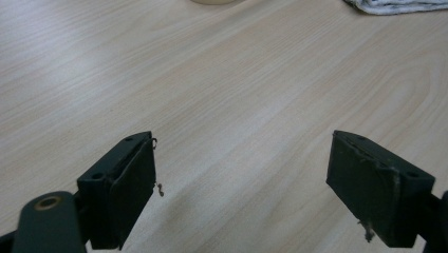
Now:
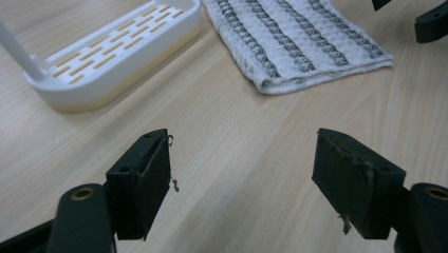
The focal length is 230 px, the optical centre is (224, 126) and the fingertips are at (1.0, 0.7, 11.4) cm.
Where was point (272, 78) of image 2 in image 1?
[370, 0]
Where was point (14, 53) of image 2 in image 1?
out of view
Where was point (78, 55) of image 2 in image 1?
out of view
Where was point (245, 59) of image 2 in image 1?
out of view
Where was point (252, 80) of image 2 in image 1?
[350, 2]
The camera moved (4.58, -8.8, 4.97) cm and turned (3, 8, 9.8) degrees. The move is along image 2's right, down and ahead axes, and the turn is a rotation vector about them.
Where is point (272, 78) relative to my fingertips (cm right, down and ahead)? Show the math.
Match in image 1: (370, 0)
Lens distortion: small
Without the rotation = (370, 0) rotated by (-3, -8, -9.8) degrees = (306, 5)
Parallax in y = 5 - 78 = -73 px
Pixels from centre = 5 - 126 = -121 px
Depth = (focal length * move down - pixels from centre * move ahead) / parallax = (230 * (-8.8) - (-121) * 4.97) / (-73) = (-2024 - (-601.37)) / (-73) = -1422.63 / (-73) = 19.5 cm
Right of the camera = (x - centre x) * depth / focal length = (272 - 224) * 19.5 / 230 = 4.1 cm
Down from the camera = (y - centre y) * depth / focal length = (78 - 126) * 19.5 / 230 = -4.1 cm
From the fingertips = (right, down, depth) - fingertips = (4.1, -4.1, 19.5) - (1.0, 0.7, 11.4) = (3.1, -4.8, 8.1) cm
Between the fingers? no
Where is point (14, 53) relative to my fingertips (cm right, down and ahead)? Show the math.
Match in image 1: out of view, so can't triangulate
Depth by eye: about 13.0 cm
Right of the camera = (x - centre x) * depth / focal length = (14 - 224) * 13.0 / 230 = -11.9 cm
Down from the camera = (y - centre y) * depth / focal length = (53 - 126) * 13.0 / 230 = -4.1 cm
From the fingertips = (right, down, depth) - fingertips = (-11.9, -4.1, 13.0) - (1.0, 0.7, 11.4) = (-12.9, -4.8, 1.6) cm
Between the fingers? no
